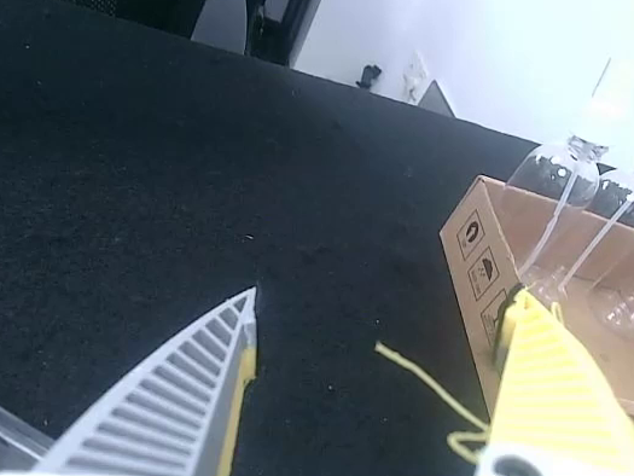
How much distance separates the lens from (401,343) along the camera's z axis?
294mm

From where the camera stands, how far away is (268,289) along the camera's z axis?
0.286 m

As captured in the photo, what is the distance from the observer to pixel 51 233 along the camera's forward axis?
262mm

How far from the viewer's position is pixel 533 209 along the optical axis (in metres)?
0.341

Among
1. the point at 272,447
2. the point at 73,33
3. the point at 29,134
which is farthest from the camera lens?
the point at 73,33

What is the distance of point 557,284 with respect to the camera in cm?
37.2

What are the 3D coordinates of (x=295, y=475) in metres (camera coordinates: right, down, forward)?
(-0.009, 0.094, 0.223)

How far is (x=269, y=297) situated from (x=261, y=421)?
6.7 centimetres

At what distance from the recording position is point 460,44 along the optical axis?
1.380 m

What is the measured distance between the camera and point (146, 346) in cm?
23.8

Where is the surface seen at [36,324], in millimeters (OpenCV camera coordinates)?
(-113, 35, 227)

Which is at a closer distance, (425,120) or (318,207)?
(318,207)

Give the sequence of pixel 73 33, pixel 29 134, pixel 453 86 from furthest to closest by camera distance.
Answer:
pixel 453 86
pixel 73 33
pixel 29 134

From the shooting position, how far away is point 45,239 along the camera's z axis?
0.259m

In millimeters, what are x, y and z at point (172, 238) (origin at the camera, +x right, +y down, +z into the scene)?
(-75, 0, 287)

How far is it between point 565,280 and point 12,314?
1.078 feet

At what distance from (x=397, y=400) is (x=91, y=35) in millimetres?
331

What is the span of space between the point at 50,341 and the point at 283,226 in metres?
0.142

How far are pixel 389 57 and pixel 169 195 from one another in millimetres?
1522

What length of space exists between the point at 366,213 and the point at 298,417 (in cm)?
16.2

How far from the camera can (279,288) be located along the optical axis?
0.290 m

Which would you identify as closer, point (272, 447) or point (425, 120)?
point (272, 447)

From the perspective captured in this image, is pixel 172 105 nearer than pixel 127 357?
No
